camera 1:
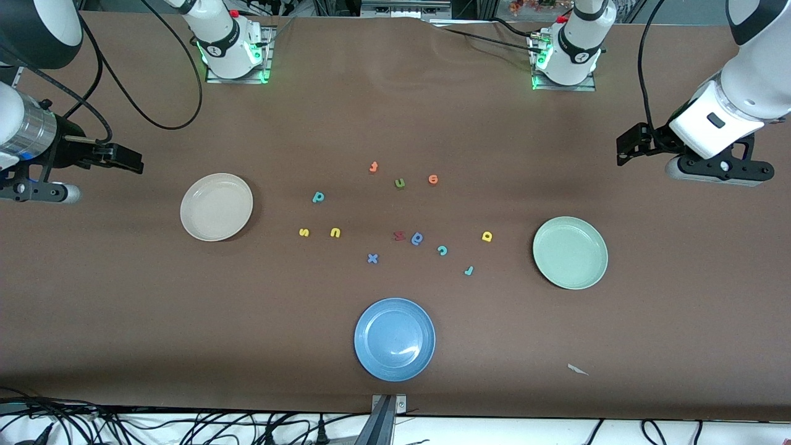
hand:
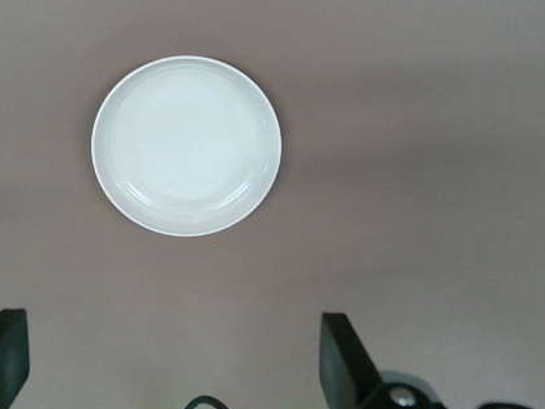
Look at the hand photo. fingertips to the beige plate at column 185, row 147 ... 379 mm
